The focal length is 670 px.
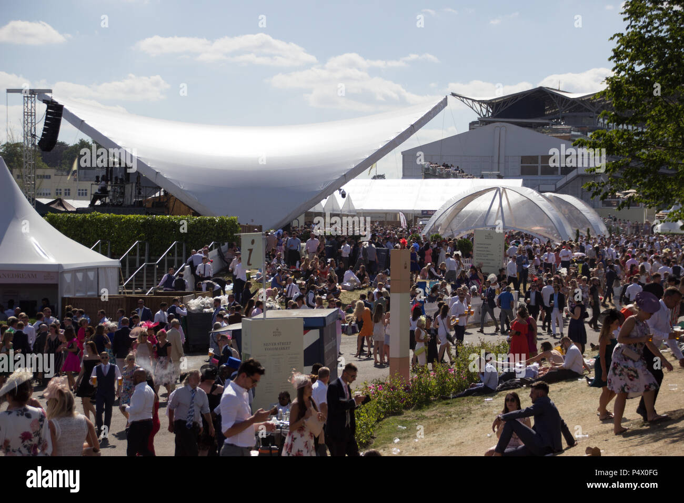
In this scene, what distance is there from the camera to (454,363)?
479 inches

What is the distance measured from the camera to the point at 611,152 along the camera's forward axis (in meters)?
10.5

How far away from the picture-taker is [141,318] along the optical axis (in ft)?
46.5

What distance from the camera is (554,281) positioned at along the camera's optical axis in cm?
1667

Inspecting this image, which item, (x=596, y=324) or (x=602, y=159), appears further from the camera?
(x=602, y=159)

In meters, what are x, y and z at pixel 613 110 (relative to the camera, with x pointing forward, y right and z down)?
(11.12, 4.53, -2.35)

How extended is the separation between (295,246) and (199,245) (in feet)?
11.3

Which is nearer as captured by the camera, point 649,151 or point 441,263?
point 649,151

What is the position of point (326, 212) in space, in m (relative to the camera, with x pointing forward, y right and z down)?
(35.25, -0.82, -2.04)

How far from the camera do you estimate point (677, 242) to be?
126 feet

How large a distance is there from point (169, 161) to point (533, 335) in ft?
72.0

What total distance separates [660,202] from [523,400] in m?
3.99

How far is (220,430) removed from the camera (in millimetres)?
6945

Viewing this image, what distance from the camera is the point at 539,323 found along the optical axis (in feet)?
61.4

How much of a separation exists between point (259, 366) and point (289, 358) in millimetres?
2648

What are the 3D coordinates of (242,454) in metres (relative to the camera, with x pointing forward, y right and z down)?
(6.01, -0.89, 1.83)

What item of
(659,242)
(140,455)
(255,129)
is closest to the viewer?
(140,455)

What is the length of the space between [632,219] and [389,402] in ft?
219

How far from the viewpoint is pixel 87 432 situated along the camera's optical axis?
5738mm

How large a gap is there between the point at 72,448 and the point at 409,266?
266 inches

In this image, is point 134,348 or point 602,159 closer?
point 134,348

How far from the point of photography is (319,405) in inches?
283

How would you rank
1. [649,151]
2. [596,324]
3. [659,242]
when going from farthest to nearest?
[659,242] → [596,324] → [649,151]
